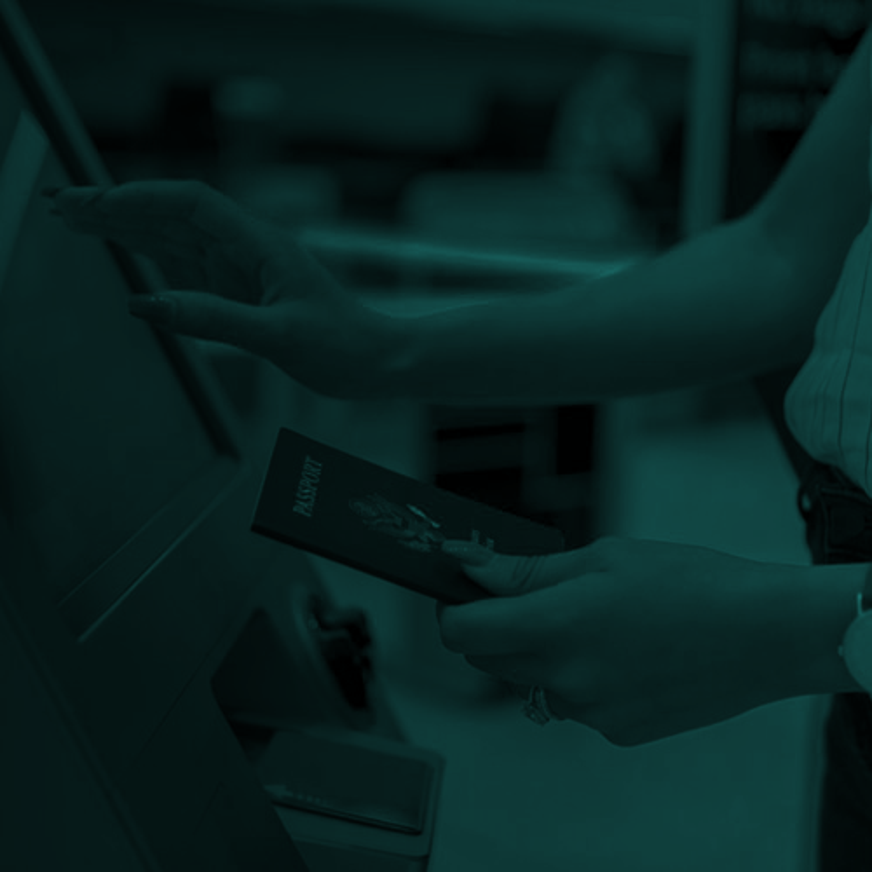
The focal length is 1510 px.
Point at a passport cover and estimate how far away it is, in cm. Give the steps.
Location: (384, 518)
Opposite edges: (262, 487), (562, 550)
Span in pixels = √((562 − 262)² + (550 − 487)²) = 307 px
Physical span ≈ 11.5 cm
Distance = focal length × physical span ÷ span in pixels = 1510 × 11.5 ÷ 307 = 56.6 cm
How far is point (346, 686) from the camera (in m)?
0.721
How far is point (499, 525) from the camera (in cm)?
60.2
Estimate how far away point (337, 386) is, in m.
0.705
